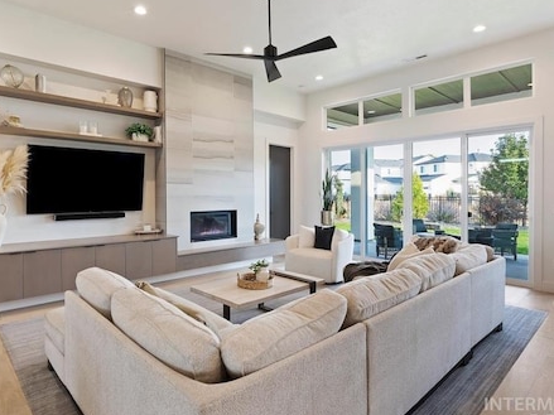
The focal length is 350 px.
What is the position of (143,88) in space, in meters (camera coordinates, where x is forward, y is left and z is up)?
(5.13, 2.04, 1.80)

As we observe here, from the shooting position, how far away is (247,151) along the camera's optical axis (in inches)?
250

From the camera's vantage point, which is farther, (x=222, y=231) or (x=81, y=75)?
(x=222, y=231)

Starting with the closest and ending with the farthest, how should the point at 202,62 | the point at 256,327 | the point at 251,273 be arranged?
1. the point at 256,327
2. the point at 251,273
3. the point at 202,62

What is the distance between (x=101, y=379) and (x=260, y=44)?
4.71m

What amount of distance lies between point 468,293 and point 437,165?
385 cm

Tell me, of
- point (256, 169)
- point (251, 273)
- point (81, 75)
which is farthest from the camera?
point (256, 169)

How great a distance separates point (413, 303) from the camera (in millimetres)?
2073

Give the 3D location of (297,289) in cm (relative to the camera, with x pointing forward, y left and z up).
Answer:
(343, -17, -78)

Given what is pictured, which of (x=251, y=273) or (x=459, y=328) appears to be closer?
(x=459, y=328)

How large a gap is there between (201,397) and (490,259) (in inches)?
129

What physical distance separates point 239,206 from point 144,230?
5.91 feet

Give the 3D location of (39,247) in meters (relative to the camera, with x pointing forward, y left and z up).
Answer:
(3.73, 2.71, -0.46)

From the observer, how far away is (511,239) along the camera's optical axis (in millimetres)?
5554

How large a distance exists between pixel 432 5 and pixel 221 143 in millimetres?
3389

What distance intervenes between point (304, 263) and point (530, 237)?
312 centimetres

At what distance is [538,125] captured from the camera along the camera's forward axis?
5173mm

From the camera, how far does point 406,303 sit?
204cm

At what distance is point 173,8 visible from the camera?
13.0 ft

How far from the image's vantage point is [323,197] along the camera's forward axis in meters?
7.52

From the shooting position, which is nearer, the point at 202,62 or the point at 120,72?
the point at 120,72

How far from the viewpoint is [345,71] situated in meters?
6.40

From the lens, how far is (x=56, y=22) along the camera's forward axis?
406cm
